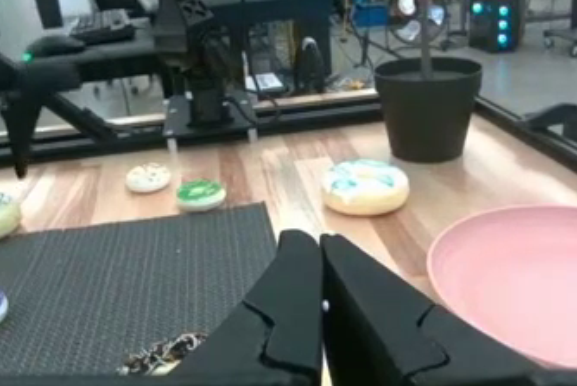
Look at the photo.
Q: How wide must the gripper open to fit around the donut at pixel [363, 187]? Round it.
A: 8 cm, roughly.
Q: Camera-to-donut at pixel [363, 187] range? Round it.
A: That's 51 cm.
